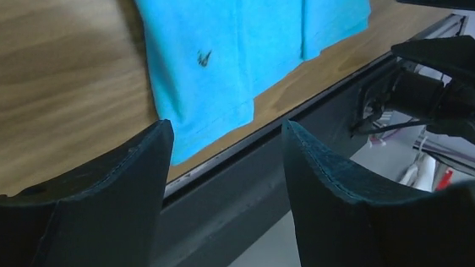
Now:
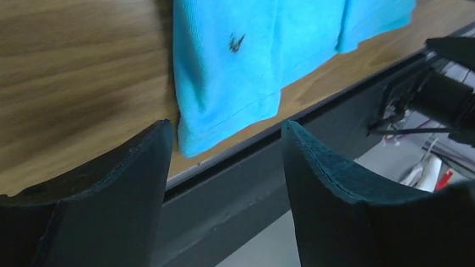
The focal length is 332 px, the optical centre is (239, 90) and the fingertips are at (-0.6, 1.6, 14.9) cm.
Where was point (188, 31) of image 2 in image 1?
[160, 51]
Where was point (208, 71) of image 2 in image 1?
[181, 84]
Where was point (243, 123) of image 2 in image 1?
[222, 130]
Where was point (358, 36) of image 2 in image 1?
[320, 44]
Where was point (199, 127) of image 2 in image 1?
[181, 135]
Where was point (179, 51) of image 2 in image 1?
[154, 69]
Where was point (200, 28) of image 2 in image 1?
[169, 46]
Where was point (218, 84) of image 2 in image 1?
[193, 95]
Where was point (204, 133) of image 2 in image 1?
[185, 140]
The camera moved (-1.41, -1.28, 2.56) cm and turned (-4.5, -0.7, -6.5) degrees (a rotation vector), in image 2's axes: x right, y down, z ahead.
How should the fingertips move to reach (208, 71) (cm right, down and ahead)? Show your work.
Same point in image 1: (181, 84)
Lens distortion: small
Without the rotation = (181, 84) rotated by (4.5, 0.7, 6.5) degrees = (187, 52)
Parallax in x = 187 - 208 = -21 px
Pixels from centre = 187 - 239 = -52 px
Depth = (focal length × move right - pixels from centre × move ahead) / parallax = (332 × (-1.41) - (-52) × 2.56) / (-21) = (-468.12 - (-133.12)) / (-21) = -335 / (-21) = 16.0 cm
Right of the camera = (x - centre x) × depth / focal length = (208 - 239) × 16.0 / 332 = -1.5 cm
Down from the camera = (y - centre y) × depth / focal length = (71 - 90) × 16.0 / 332 = -0.9 cm
Offset = (right, down, depth) - fingertips = (-1.5, -0.9, 16.0) - (-0.6, 1.6, 14.9) = (-0.9, -2.5, 1.1) cm
Between the fingers? no
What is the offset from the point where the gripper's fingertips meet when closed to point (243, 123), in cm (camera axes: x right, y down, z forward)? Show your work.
Same point in image 1: (222, 130)
Lens distortion: small
Without the rotation = (222, 130) rotated by (4.5, 0.7, 6.5) degrees = (223, 102)
Parallax in y = 102 - 123 = -21 px
Pixels from centre = 102 - 90 = 12 px
Depth = (focal length × move down - pixels from centre × move ahead) / parallax = (332 × (-1.28) - 12 × 2.56) / (-21) = (-424.96 - 30.72) / (-21) = -455.68 / (-21) = 21.7 cm
Right of the camera = (x - centre x) × depth / focal length = (243 - 239) × 21.7 / 332 = 0.3 cm
Down from the camera = (y - centre y) × depth / focal length = (123 - 90) × 21.7 / 332 = 2.2 cm
Offset = (right, down, depth) - fingertips = (0.3, 2.2, 21.7) - (-0.6, 1.6, 14.9) = (0.9, 0.6, 6.8) cm
Between the fingers? no
